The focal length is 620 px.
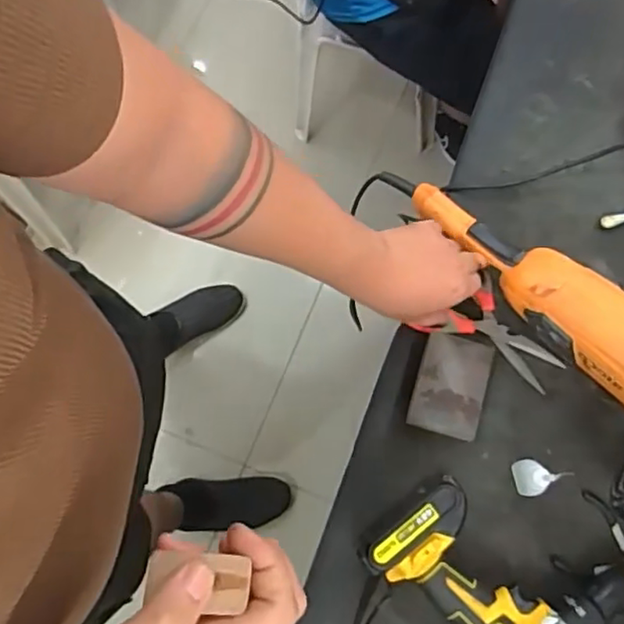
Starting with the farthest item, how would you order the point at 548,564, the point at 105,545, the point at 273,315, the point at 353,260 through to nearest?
the point at 273,315
the point at 548,564
the point at 353,260
the point at 105,545

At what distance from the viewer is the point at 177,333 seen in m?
1.44

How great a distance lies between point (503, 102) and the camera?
2.501 feet

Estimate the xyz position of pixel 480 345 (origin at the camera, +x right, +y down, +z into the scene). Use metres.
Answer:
(0.180, 0.035, 0.659)

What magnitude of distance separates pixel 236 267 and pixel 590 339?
101.7 centimetres

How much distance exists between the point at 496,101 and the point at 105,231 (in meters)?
0.97

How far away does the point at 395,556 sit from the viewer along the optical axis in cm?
56.9

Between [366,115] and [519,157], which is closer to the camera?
[519,157]

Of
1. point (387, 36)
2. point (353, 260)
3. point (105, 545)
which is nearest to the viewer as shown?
point (105, 545)

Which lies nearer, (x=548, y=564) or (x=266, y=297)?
(x=548, y=564)

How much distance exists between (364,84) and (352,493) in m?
1.18

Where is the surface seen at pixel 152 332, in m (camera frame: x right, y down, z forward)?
(-0.353, 0.044, 1.425)

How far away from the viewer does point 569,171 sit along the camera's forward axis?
721 millimetres

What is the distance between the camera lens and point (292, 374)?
144.9 centimetres

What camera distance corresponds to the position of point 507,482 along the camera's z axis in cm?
64.2

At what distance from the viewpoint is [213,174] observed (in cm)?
41.7

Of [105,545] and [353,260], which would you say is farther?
[353,260]

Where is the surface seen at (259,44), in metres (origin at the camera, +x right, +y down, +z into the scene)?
(-0.157, -0.793, 1.826)

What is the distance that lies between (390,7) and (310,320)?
709 millimetres

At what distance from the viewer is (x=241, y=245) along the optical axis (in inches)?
19.20

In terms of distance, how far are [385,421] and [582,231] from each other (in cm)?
32.1

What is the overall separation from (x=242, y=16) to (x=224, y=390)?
1110 millimetres

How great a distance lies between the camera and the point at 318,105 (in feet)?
5.36
